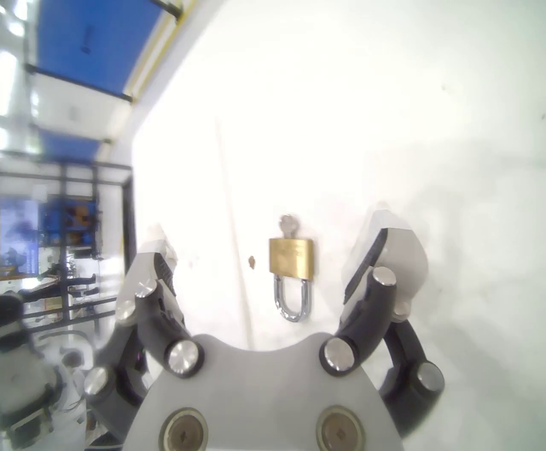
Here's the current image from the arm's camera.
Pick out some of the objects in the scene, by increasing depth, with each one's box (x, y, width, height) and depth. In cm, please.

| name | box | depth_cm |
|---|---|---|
| brass padlock | [270, 215, 44, 107] | 18.0 |
| silver key | [279, 215, 20, 23] | 19.3 |

